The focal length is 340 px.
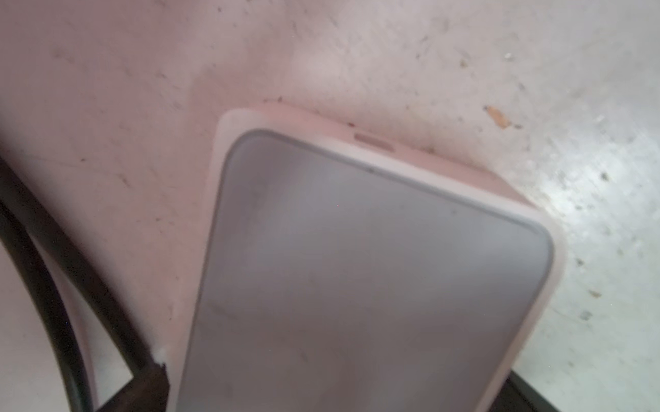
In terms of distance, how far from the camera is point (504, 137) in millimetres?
79

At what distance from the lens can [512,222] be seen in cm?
6.7

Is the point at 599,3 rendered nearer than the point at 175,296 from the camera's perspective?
Yes

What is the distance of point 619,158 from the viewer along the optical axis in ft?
0.255

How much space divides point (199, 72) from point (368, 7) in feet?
0.138

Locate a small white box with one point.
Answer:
(362, 288)

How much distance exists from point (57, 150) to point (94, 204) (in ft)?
0.053

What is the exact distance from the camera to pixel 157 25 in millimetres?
79

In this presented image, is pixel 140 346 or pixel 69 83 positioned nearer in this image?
pixel 69 83

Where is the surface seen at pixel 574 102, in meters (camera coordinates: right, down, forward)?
(0.054, -0.021, 0.075)

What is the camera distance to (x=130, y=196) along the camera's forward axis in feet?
0.308

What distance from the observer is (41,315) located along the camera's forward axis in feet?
0.340

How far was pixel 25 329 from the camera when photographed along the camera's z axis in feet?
0.375

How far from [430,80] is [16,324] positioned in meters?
0.147

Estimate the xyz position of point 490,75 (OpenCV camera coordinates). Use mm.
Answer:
(35, -27, 75)

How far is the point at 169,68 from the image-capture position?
0.082 meters

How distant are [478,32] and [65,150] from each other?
4.24 inches

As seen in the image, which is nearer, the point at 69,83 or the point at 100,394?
the point at 69,83
